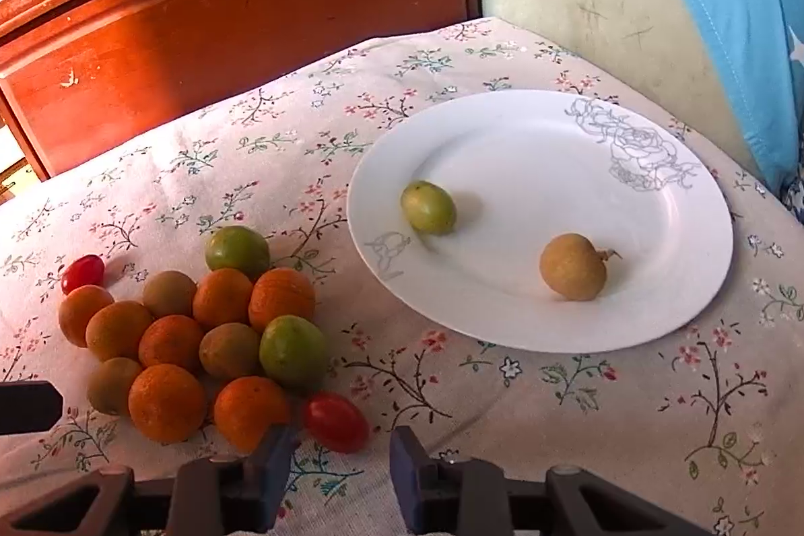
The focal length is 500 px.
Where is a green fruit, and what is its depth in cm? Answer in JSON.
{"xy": [428, 206], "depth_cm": 22.7}
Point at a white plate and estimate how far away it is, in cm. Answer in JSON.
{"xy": [648, 283], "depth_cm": 19.1}
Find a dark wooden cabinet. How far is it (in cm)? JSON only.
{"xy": [238, 13], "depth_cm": 35.4}
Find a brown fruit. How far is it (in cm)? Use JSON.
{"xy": [573, 266], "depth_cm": 18.4}
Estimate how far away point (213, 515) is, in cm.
7.4
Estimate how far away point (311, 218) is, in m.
0.275
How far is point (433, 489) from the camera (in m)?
0.093
